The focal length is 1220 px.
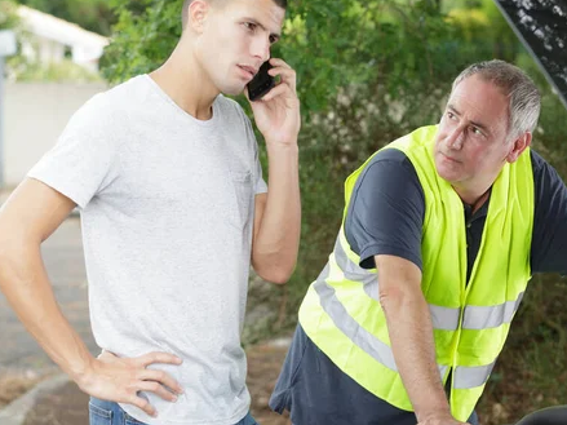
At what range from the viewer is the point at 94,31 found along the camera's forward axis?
139ft

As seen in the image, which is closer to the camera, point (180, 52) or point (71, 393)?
point (180, 52)

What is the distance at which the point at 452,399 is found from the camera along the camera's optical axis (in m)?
3.34

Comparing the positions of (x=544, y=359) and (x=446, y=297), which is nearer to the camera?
(x=446, y=297)

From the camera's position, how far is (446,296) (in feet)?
10.6

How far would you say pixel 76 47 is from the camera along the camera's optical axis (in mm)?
35551

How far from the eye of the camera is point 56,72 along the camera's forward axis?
27.5 meters

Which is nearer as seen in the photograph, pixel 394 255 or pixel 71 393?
pixel 394 255

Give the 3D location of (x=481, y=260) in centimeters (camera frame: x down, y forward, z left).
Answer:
(13, 323, -53)

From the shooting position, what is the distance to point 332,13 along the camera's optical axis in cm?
565

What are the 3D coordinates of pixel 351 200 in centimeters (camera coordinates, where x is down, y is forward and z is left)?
(-3, 322, -18)

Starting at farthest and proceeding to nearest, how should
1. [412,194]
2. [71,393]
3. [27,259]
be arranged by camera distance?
[71,393] > [412,194] > [27,259]

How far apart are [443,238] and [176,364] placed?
809mm

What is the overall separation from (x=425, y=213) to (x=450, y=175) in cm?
12

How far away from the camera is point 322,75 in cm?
568

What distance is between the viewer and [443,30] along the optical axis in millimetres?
6778

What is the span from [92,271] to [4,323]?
8.12 metres

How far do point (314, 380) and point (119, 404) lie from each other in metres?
0.70

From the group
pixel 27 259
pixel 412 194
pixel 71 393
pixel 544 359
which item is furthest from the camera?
pixel 71 393

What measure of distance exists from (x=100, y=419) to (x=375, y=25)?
4116 millimetres

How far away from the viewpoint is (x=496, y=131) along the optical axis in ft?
10.4

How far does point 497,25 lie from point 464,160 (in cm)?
447

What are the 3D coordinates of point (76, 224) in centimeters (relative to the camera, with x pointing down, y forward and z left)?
(19, 1967, 334)
